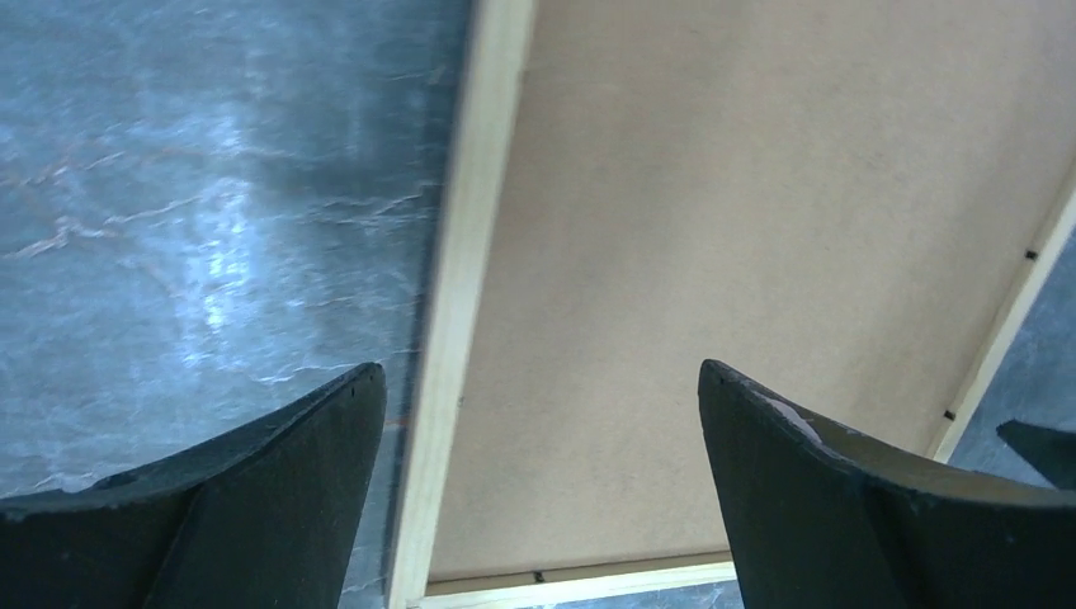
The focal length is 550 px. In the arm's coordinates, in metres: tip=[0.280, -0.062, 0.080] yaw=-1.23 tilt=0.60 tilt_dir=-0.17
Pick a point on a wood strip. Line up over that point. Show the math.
Wood strip: pixel (1043, 253)
Where the gripper would land: (481, 292)
Gap right in the picture ≈ 0.320 m
Gap up in the picture ≈ -0.011 m, after correcting for the viewing angle (in raw pixels, the point is above the landing spot)
Picture right, in the arm's axes = (cos(yaw), sin(yaw)) = (cos(-1.23), sin(-1.23)) = (0.334, -0.942)
Picture up, in the arm's axes = (-sin(yaw), cos(yaw)) = (0.942, 0.334)
Move = gap right × picture right + gap up × picture up = 0.320 × (0.334, -0.942) + (-0.011) × (0.942, 0.334) = (0.097, -0.305) m
Goal = tip + move = (0.280, -0.062) + (0.097, -0.305) = (0.377, -0.367) m
Distance to move = √(0.097² + (-0.305)²) = 0.320 m
Lined up before the move (within 0.02 m)? 0.320 ≥ 0.02, so no
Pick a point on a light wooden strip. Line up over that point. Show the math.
Light wooden strip: pixel (491, 81)
Where the gripper would land: (481, 292)
Gap right in the picture ≈ 0.003 m
Gap up in the picture ≈ 0.075 m
Picture right, in the arm's axes = (cos(yaw), sin(yaw)) = (cos(-1.23), sin(-1.23)) = (0.334, -0.942)
Picture up, in the arm's axes = (-sin(yaw), cos(yaw)) = (0.942, 0.334)
Move = gap right × picture right + gap up × picture up = 0.003 × (0.334, -0.942) + 0.075 × (0.942, 0.334) = (0.072, 0.022) m
Goal = tip + move = (0.280, -0.062) + (0.072, 0.022) = (0.352, -0.040) m
Distance to move = √(0.072² + 0.022²) = 0.075 m
Lined up before the move (within 0.02 m)? 0.075 ≥ 0.02, so no
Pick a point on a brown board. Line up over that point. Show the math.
Brown board: pixel (789, 161)
Where the gripper would land: (481, 292)
Gap right in the picture ≈ 0.136 m
Gap up in the picture ≈ 0.045 m
Picture right, in the arm's axes = (cos(yaw), sin(yaw)) = (cos(-1.23), sin(-1.23)) = (0.334, -0.942)
Picture up, in the arm's axes = (-sin(yaw), cos(yaw)) = (0.942, 0.334)
Move = gap right × picture right + gap up × picture up = 0.136 × (0.334, -0.942) + 0.045 × (0.942, 0.334) = (0.088, -0.113) m
Goal = tip + move = (0.280, -0.062) + (0.088, -0.113) = (0.368, -0.175) m
Distance to move = √(0.088² + (-0.113)²) = 0.143 m
Lined up before the move (within 0.02 m)? 0.143 ≥ 0.02, so no
